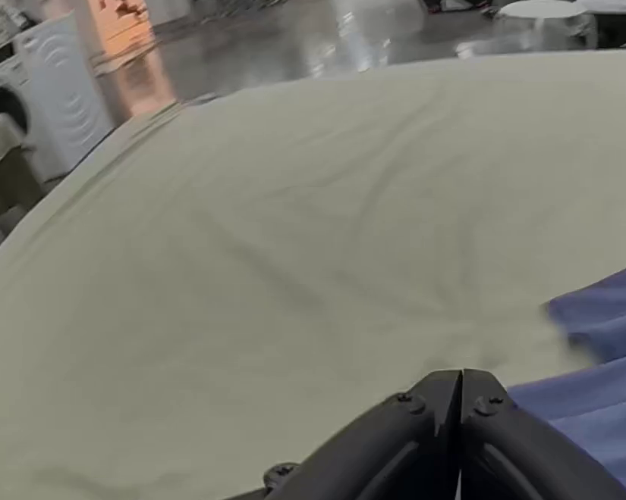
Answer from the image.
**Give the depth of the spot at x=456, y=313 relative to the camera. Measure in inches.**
Around 13.8 in.

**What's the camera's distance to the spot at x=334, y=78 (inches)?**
37.1 in, roughly.

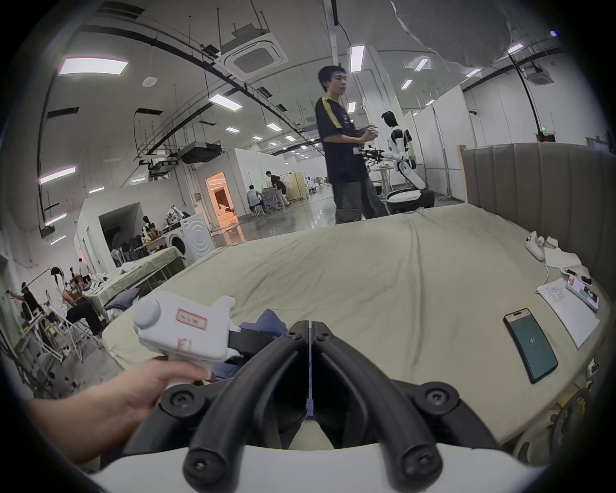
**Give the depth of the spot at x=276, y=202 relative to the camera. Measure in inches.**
Around 273.0 in.

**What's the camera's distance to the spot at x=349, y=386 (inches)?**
2.3 in, roughly.

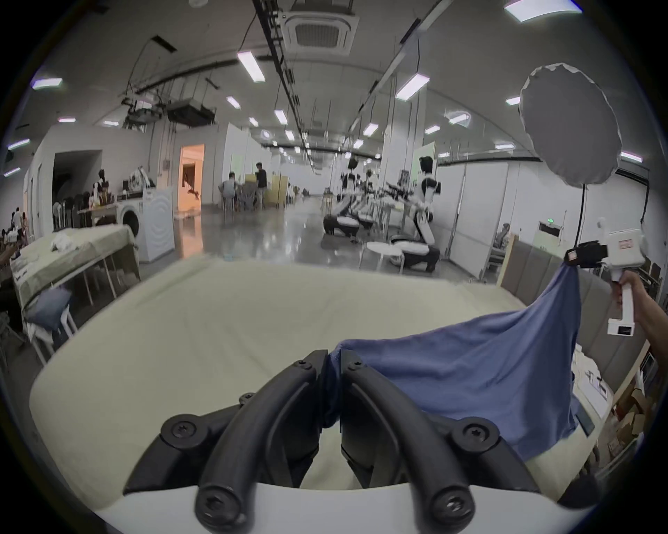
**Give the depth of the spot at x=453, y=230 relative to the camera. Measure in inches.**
Around 124.8 in.

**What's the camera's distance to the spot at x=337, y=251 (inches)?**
122.9 in, roughly.

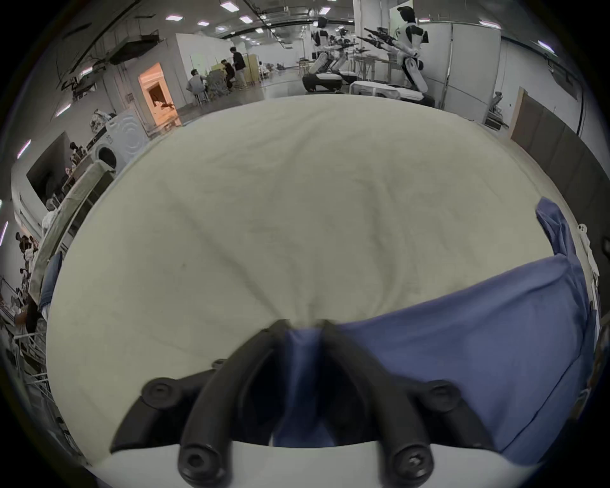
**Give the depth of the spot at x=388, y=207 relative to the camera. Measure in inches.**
Around 6.6 in.

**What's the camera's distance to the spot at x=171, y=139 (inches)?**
18.1 in, roughly.

